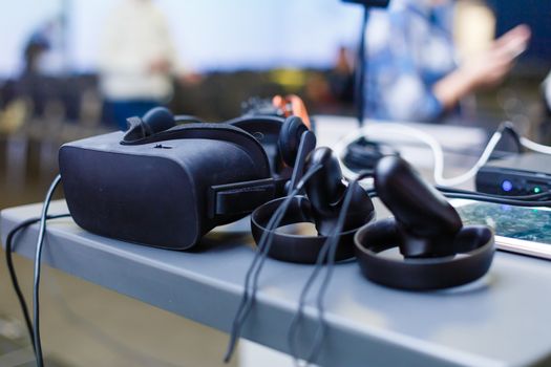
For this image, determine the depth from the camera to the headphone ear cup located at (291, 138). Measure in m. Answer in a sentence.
The depth of the headphone ear cup located at (291, 138) is 0.967m.
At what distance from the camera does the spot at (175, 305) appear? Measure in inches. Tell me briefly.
The spot at (175, 305) sits 34.6in from the camera.
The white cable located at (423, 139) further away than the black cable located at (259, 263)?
Yep
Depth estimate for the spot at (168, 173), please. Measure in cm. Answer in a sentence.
In camera coordinates, the spot at (168, 173) has a depth of 90.0cm.
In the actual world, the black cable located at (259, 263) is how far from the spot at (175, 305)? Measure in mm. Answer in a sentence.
Going straight from the black cable located at (259, 263) to the spot at (175, 305) covers 87mm.
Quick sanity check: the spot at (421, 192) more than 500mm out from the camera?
Yep
